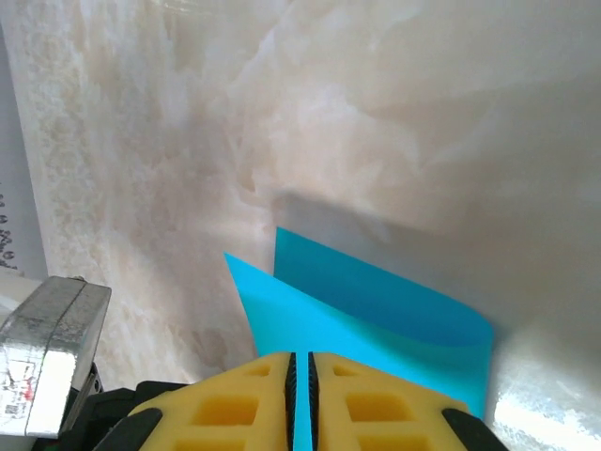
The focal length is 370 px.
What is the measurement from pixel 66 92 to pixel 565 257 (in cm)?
41.6

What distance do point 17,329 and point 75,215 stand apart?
0.334 m

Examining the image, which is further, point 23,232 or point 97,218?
point 23,232

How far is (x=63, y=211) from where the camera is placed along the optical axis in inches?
17.33

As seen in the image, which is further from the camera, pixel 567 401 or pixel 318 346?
pixel 318 346

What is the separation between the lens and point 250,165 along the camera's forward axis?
164mm

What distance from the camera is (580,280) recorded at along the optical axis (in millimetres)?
83

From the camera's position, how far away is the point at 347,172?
126mm

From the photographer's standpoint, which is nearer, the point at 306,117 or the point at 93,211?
the point at 306,117

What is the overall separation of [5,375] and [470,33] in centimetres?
16.7

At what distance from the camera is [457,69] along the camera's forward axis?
95 millimetres

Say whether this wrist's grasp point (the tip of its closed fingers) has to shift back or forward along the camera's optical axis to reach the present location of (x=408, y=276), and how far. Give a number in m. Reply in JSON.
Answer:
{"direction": "forward", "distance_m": 0.022}

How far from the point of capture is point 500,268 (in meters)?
0.095

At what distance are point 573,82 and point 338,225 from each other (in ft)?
0.252

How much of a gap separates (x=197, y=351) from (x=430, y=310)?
17.1cm

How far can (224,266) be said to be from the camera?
19.3 centimetres

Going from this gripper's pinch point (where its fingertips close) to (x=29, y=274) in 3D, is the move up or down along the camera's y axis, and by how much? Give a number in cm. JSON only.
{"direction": "down", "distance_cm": 4.0}

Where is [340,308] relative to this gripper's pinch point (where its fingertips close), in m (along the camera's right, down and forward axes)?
(0.014, -0.006, 0.043)

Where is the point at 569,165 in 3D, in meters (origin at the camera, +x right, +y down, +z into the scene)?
(0.060, -0.014, 0.081)

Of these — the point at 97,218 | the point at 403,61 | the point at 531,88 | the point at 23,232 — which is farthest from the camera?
the point at 23,232

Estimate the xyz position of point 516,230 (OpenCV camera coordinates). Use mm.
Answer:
(54, 0, 91)

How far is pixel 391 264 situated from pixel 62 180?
431 millimetres

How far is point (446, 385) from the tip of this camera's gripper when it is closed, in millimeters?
45

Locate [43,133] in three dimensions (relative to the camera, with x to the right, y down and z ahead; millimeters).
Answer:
(-317, -118, 451)

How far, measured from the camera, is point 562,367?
0.088 meters

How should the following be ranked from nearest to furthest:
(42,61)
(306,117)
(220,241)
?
(306,117) < (220,241) < (42,61)

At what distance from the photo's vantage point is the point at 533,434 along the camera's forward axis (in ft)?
0.314
